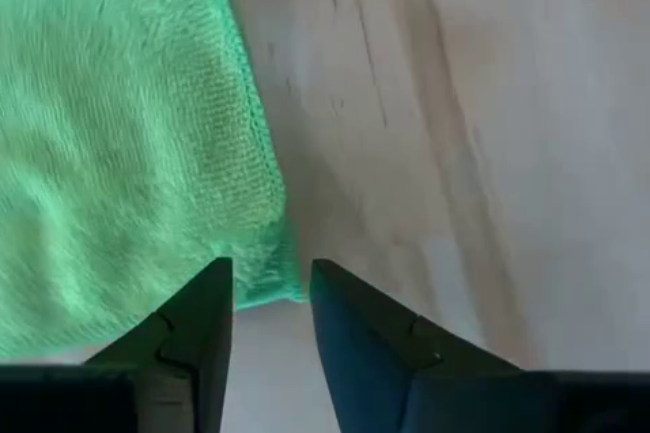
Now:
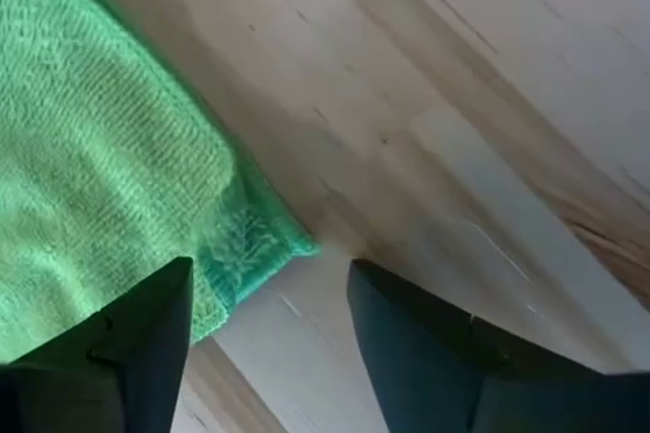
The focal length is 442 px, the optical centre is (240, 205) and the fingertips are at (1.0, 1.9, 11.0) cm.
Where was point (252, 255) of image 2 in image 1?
[252, 280]
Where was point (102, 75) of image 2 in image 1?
[197, 68]
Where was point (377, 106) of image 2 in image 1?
[404, 216]
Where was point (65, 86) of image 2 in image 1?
[155, 56]
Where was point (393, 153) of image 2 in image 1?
[398, 254]
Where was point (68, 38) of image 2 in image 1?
[183, 20]
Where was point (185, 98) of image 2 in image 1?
[265, 130]
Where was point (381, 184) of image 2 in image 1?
[378, 271]
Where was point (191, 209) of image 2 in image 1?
[220, 219]
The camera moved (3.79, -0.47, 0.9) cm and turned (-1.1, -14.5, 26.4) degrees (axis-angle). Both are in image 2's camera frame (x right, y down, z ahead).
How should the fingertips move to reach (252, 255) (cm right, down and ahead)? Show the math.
Match in image 1: (252, 280)
Lens distortion: small
Without the rotation = (252, 280) rotated by (1.1, 14.5, -26.4) degrees = (395, 235)
Shift in x = 395 − 252 = 143 px
Pixels from centre = 395 − 240 = 155 px
Depth = (focal length × move right − pixels from centre × move ahead) / shift = (442 × 3.79 − 155 × 0.9) / 143 = (1675.18 − 139.5) / 143 = 1535.68 / 143 = 10.7 cm
Right of the camera = (x − centre x) × depth / focal length = (252 − 240) × 10.7 / 442 = 0.3 cm
Down from the camera = (y − centre y) × depth / focal length = (255 − 205) × 10.7 / 442 = 1.2 cm
From the fingertips = (right, down, depth) − fingertips = (0.3, 1.2, 10.7) − (1.0, 1.9, 11.0) = (-0.7, -0.7, -0.3) cm
Would closing now pinch that exact spot? yes
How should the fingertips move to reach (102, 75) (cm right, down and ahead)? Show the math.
Match in image 1: (197, 68)
Lens distortion: small
Without the rotation = (197, 68) rotated by (1.1, 14.5, -26.4) degrees = (247, 68)
Shift in x = 247 − 102 = 145 px
Pixels from centre = 247 − 240 = 7 px
Depth = (focal length × move right − pixels from centre × move ahead) / shift = (442 × 3.79 − 7 × 0.9) / 145 = (1675.18 − 6.3) / 145 = 1668.88 / 145 = 11.5 cm
Right of the camera = (x − centre x) × depth / focal length = (102 − 240) × 11.5 / 442 = -3.6 cm
Down from the camera = (y − centre y) × depth / focal length = (75 − 205) × 11.5 / 442 = -3.4 cm
From the fingertips = (right, down, depth) − fingertips = (-3.6, -3.4, 11.5) − (1.0, 1.9, 11.0) = (-4.6, -5.3, 0.5) cm
Would closing now pinch that exact spot? no
